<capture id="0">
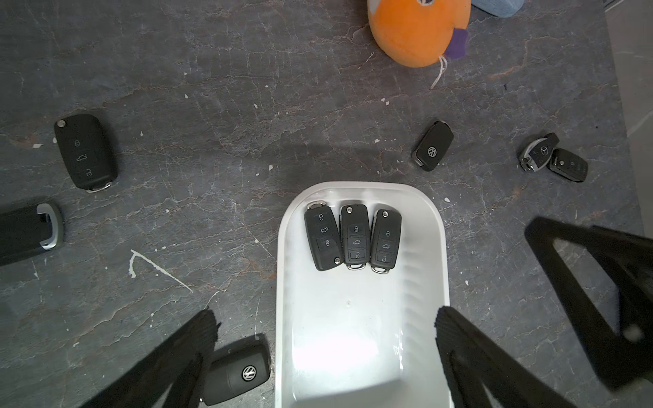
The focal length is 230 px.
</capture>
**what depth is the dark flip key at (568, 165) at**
Approx. 34.3 cm

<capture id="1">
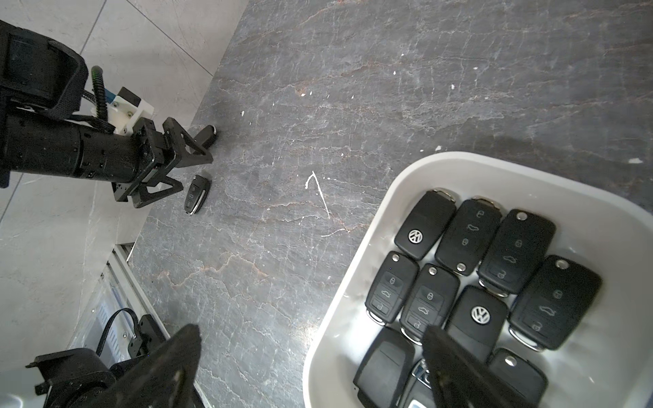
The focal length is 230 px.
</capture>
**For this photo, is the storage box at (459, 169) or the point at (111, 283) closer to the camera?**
The storage box at (459, 169)

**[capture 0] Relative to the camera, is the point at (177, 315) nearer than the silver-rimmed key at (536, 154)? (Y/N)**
Y

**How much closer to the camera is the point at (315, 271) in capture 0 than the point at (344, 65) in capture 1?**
7.9 cm

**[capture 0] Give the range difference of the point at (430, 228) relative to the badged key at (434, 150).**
Approx. -5.5 cm

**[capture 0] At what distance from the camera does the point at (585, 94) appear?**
Approx. 38.9 cm

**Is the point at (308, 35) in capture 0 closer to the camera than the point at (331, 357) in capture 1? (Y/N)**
N

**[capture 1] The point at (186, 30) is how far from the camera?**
Approx. 49.2 cm

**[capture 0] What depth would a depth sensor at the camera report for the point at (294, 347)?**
Approx. 24.4 cm

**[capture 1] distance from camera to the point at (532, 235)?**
Approx. 18.4 cm

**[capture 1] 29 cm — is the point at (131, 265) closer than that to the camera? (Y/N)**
N

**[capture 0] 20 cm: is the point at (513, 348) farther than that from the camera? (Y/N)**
Y

